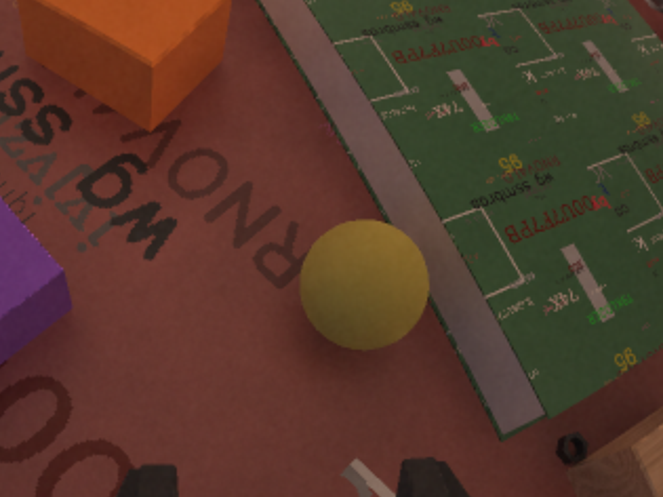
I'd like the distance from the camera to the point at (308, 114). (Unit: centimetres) 26.2 cm
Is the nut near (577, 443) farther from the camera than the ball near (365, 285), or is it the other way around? the nut
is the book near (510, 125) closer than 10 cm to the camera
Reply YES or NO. NO
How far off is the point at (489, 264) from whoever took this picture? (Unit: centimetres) 21.2 cm
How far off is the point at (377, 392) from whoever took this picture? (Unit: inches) 8.6 in
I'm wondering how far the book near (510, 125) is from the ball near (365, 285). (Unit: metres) 0.092 m
